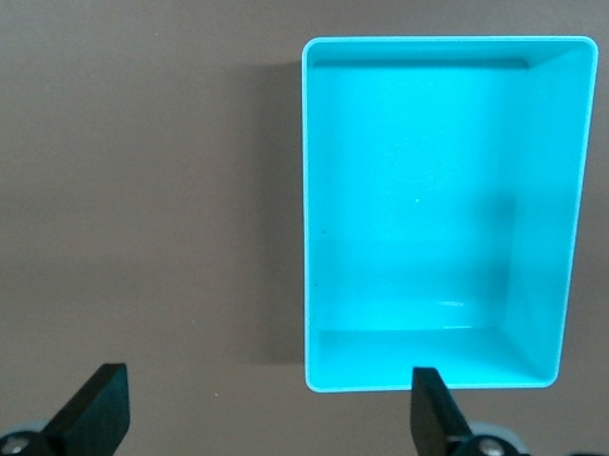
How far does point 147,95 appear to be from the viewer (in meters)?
0.48

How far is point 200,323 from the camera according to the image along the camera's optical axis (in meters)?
0.55

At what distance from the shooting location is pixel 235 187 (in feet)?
1.66

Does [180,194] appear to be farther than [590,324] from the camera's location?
No

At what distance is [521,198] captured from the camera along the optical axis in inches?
19.87

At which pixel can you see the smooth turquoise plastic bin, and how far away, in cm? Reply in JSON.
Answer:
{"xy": [328, 214], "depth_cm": 51.3}

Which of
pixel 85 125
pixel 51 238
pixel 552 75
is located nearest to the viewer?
pixel 552 75

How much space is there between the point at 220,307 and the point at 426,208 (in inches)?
9.79

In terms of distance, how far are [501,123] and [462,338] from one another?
0.764 feet

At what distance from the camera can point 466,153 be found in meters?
0.50

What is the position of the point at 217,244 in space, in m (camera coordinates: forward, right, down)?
(0.521, -0.093, 0.018)

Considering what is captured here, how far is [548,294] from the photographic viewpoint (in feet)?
1.48

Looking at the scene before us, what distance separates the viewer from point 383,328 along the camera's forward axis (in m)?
0.55

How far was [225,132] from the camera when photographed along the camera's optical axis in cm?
48.9

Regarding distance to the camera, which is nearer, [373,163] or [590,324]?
[373,163]

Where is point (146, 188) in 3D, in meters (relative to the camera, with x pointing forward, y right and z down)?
(0.504, -0.165, -0.041)

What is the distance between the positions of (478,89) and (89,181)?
41.2cm

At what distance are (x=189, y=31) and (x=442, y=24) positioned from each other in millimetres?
249
